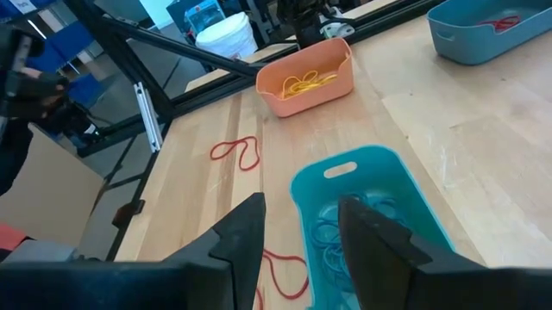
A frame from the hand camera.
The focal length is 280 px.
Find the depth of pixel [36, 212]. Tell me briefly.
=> 179.8 cm.
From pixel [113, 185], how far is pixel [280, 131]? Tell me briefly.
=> Roughly 230.4 cm in a straight line.
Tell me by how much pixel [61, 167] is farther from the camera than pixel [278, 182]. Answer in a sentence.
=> Pixel [61, 167] sits 177.4 cm further back.
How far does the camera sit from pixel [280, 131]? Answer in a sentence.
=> It's 44.6 cm away.
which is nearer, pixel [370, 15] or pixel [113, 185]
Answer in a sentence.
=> The closer one is pixel [370, 15].
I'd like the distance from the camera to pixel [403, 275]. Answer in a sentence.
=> That's 6.2 cm.
